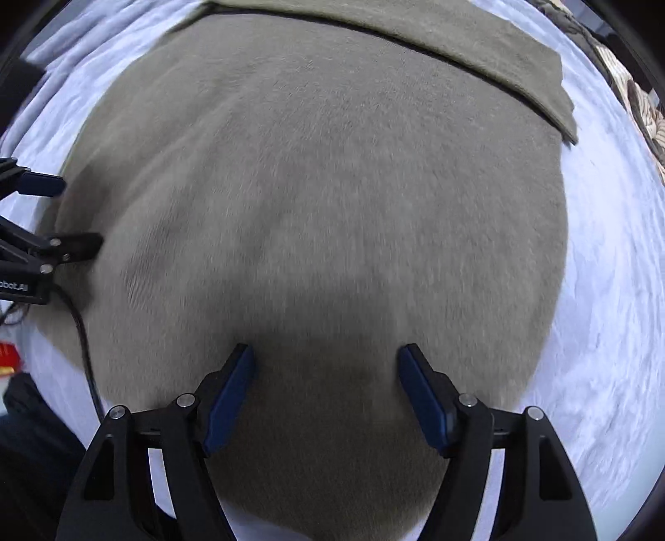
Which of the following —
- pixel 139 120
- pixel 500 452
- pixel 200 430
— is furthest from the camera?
pixel 139 120

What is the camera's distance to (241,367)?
0.090 m

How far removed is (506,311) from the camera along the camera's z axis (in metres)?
0.103

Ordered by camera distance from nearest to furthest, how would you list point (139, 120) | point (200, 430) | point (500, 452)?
point (200, 430), point (500, 452), point (139, 120)

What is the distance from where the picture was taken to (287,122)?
0.116m

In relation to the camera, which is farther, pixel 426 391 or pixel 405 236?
pixel 405 236

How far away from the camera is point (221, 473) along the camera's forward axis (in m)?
0.094

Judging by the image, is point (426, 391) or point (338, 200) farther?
point (338, 200)

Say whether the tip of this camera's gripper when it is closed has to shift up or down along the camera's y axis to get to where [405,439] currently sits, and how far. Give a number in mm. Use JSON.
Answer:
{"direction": "down", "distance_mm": 33}

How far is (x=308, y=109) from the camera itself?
4.60 inches

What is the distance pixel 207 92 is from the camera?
0.392 feet

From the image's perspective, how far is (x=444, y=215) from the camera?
0.361 feet

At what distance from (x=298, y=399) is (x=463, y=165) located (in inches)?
5.59

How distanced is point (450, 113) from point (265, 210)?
0.414ft

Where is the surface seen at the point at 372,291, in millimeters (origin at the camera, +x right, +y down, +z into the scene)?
(19, 3, 106)

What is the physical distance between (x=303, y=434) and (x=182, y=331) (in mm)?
71

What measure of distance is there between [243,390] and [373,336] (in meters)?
0.056

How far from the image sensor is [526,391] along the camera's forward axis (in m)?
0.100

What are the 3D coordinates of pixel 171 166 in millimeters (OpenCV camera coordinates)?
(-87, -66, 114)

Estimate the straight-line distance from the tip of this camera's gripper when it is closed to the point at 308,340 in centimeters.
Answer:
3.1

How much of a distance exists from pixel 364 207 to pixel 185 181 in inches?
3.64

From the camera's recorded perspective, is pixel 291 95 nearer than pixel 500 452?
No

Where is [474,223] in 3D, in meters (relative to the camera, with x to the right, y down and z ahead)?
(0.073, -0.030, 0.109)

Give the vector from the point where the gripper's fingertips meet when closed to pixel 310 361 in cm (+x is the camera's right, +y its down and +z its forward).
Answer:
(-0.8, -0.5, -2.7)

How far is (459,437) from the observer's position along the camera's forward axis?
0.059m

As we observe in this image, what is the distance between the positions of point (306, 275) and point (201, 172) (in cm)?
7.9

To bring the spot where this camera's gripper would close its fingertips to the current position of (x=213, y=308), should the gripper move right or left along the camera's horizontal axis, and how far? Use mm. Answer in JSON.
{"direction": "left", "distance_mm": 51}
